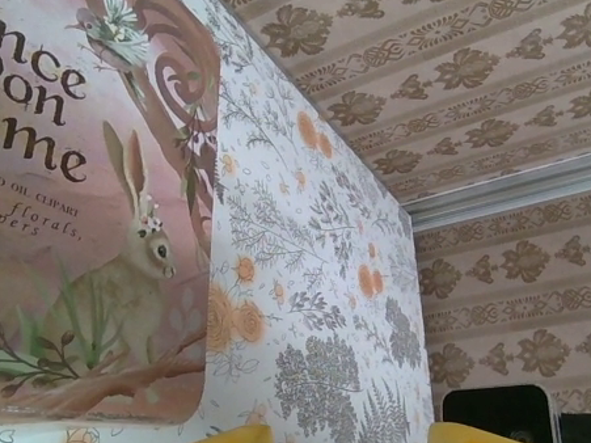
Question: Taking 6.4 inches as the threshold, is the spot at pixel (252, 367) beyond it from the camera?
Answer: Yes.

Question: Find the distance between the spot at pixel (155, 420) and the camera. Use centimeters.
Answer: 16.3 centimeters.

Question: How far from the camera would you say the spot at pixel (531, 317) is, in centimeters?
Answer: 71.4 centimeters.

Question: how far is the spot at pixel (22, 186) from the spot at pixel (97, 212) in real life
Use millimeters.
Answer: 24 millimeters.

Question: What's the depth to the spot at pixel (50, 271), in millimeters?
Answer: 146 millimeters.

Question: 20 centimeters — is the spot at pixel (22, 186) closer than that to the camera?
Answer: Yes.

